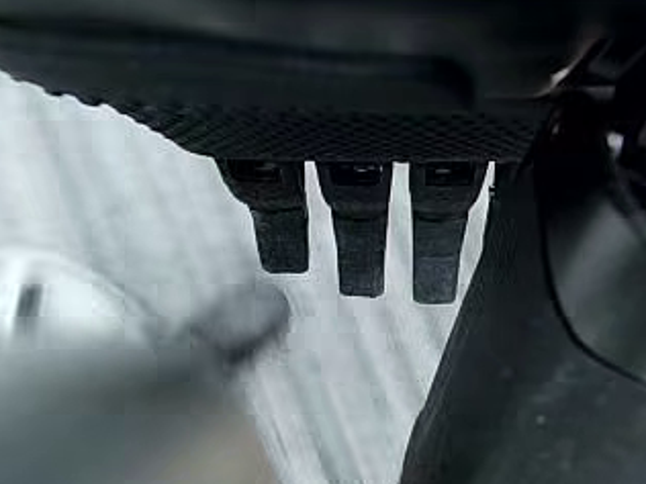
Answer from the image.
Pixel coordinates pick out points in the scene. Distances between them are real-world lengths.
### how far is it the point at [497, 127] to the point at [48, 233]
59.2 centimetres

### Check if the point at [446, 121] is closer to camera than the point at [31, 223].
Yes

### If you measured straight from the point at [446, 121] to the point at [213, 62] with a ruler, what would you get?
2.7 centimetres

